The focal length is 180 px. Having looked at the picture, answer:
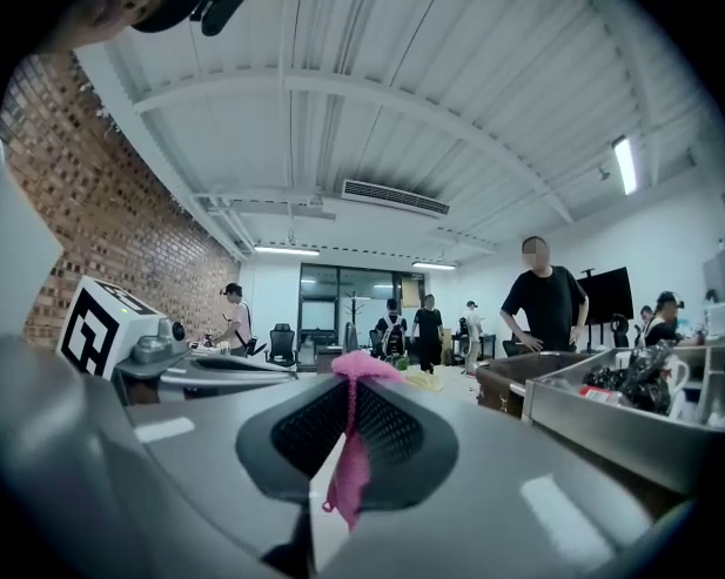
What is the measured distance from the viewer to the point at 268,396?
7.9 centimetres

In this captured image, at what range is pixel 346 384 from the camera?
109mm

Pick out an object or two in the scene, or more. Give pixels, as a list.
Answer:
- cloth [354, 470]

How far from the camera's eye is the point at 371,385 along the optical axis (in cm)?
10.1

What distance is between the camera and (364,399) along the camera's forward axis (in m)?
0.106

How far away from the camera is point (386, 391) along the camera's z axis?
9.3 centimetres

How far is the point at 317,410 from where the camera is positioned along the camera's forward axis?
0.278 ft

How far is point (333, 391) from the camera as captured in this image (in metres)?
0.100
